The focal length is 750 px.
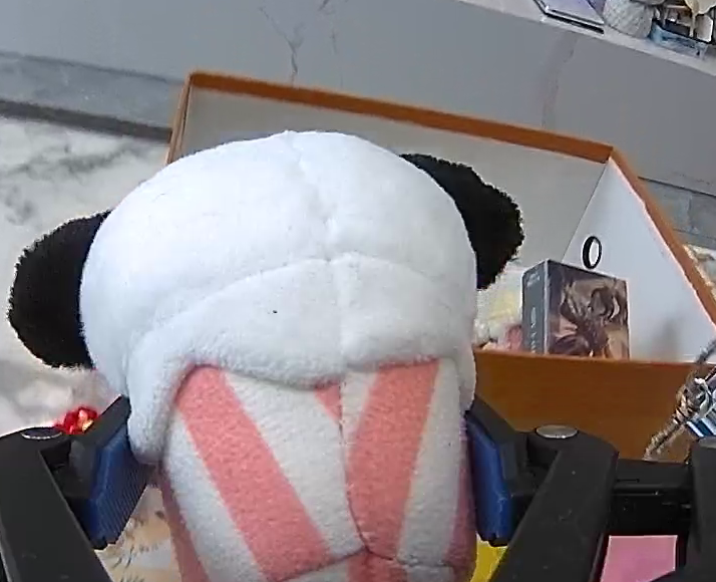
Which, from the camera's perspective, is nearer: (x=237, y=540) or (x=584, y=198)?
(x=237, y=540)

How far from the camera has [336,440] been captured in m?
0.10

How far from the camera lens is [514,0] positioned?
56.35 inches

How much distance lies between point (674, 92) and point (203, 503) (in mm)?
1591

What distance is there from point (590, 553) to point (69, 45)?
1506mm

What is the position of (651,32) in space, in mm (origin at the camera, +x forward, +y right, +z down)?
(1468, 642, -544)

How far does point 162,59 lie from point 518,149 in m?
1.12

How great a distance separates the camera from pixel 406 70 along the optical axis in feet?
4.72

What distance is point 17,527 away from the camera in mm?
75

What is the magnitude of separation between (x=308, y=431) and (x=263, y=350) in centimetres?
1.3

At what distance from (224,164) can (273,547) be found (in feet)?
0.18

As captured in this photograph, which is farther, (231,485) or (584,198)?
(584,198)

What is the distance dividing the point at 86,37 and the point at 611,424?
133.7cm

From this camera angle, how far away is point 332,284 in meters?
0.10

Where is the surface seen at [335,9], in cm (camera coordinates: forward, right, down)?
(135.3, -4.0, -53.1)

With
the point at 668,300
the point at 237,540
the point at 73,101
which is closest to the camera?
the point at 237,540

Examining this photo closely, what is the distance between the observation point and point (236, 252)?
104mm

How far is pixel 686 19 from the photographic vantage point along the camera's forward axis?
4.847ft

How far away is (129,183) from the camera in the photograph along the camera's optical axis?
1.654ft

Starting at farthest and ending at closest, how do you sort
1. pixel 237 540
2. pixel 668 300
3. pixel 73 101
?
1. pixel 73 101
2. pixel 668 300
3. pixel 237 540

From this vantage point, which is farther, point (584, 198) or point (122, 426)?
point (584, 198)

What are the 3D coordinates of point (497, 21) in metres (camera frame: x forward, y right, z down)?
(1.374, 0.276, -0.517)

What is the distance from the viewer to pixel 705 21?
1.49 meters
